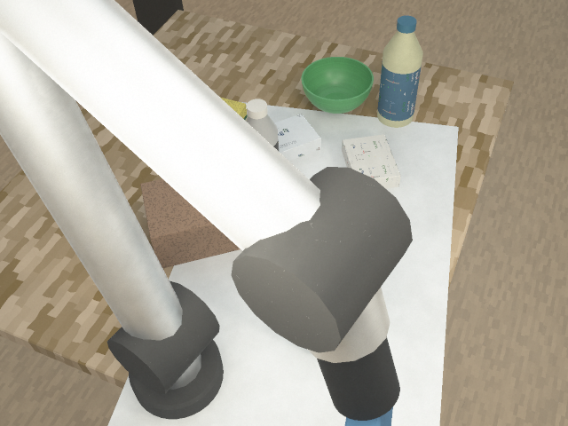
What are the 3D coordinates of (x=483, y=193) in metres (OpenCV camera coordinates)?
(0.672, -0.064, 2.119)

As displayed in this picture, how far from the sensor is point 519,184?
7.026 feet

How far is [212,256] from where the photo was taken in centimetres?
92.8

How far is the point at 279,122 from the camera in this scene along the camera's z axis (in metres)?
1.080

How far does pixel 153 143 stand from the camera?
398 mm

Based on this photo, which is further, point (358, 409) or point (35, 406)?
point (35, 406)

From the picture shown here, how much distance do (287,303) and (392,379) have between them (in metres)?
0.134

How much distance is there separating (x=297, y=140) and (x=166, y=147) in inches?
26.15

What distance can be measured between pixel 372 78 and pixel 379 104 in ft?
0.162

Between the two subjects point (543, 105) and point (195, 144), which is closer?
point (195, 144)

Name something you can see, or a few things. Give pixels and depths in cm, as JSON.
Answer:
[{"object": "bottle", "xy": [400, 75], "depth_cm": 101.8}, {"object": "box", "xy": [372, 159], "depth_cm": 101.3}]

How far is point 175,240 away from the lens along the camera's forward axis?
87.9cm

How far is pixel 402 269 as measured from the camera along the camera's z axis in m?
0.901

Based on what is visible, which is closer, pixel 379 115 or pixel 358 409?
pixel 358 409

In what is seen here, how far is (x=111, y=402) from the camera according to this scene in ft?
5.505

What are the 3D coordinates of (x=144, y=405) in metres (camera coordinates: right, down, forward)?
(-0.169, 0.232, 0.758)

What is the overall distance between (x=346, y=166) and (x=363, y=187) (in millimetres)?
630

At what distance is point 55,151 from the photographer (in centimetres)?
52.1
